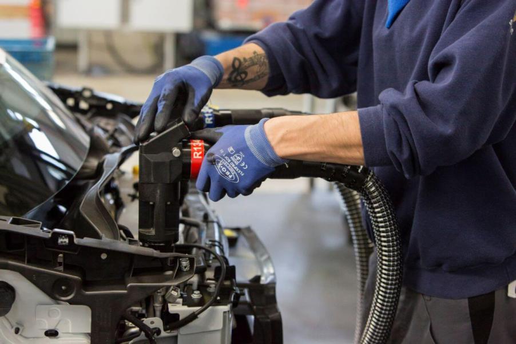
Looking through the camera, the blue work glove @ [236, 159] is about one hundred seventy centimetres away.
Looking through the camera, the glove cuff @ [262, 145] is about one hundred seventy-one centimetres away.
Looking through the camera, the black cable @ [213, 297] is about one hundred seventy-seven centimetres away.
